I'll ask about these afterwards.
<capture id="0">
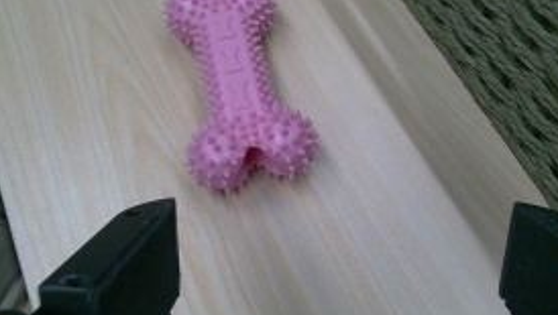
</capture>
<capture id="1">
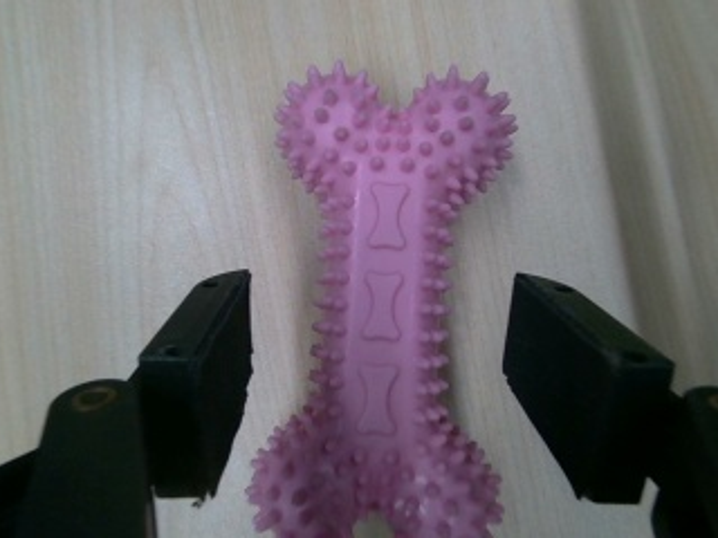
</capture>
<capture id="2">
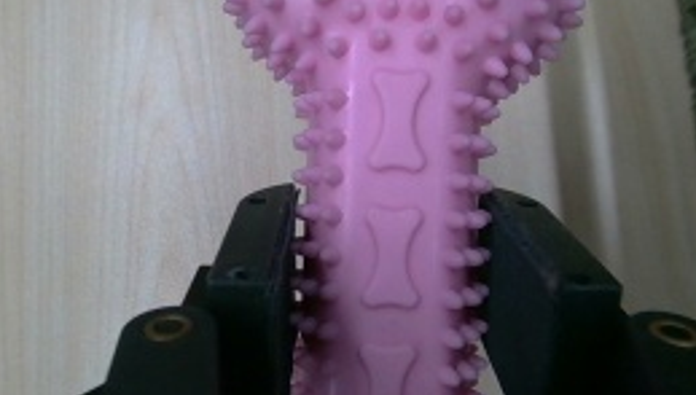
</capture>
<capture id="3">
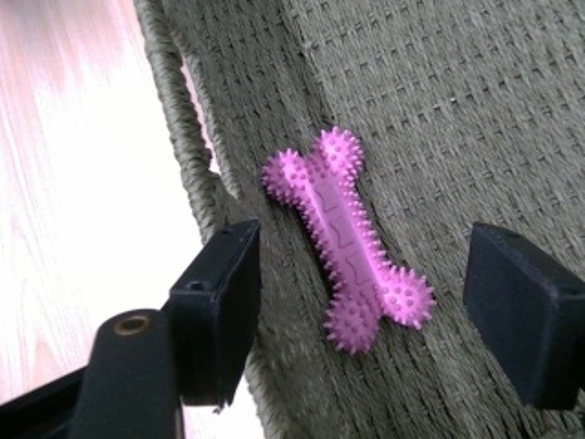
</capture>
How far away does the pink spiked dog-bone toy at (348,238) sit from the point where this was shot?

20.4 centimeters

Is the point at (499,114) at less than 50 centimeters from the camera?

yes

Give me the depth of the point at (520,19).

23.3 centimeters

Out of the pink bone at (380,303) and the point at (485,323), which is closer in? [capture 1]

the pink bone at (380,303)

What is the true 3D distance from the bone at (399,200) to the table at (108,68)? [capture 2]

15.3 centimeters

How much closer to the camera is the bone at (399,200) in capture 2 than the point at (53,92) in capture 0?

16.5 centimeters

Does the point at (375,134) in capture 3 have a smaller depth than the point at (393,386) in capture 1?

no

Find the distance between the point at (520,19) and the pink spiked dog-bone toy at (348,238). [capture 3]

17.7 centimeters

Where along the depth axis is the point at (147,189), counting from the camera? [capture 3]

27.2 centimeters

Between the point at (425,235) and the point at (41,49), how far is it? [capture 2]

17.5 centimeters

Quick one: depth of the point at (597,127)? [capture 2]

18.5 centimeters

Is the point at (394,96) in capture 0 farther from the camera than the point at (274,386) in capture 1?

yes

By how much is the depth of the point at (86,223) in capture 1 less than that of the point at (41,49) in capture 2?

5.5 centimeters

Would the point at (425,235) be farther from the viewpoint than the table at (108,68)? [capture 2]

no

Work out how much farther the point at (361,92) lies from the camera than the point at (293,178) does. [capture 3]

3.3 centimeters

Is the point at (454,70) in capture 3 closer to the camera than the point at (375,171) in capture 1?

no

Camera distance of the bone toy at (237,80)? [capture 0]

20.8 centimeters

